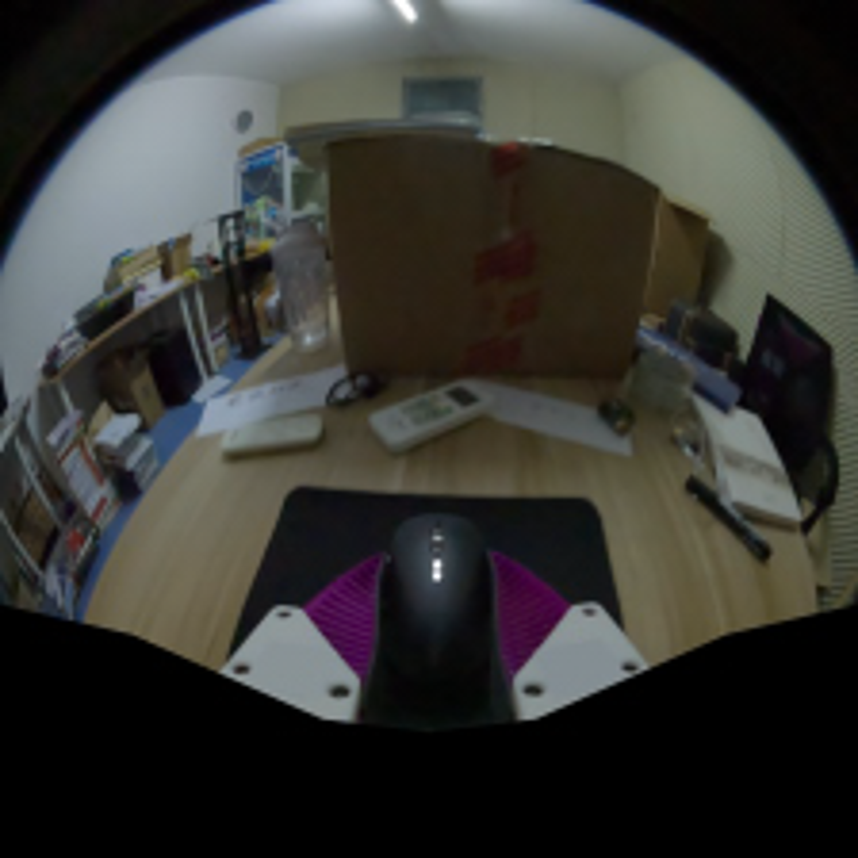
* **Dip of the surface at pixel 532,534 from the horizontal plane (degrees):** 2
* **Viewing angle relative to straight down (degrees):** 52
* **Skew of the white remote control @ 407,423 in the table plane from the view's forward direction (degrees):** 57
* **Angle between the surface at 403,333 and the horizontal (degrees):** 87
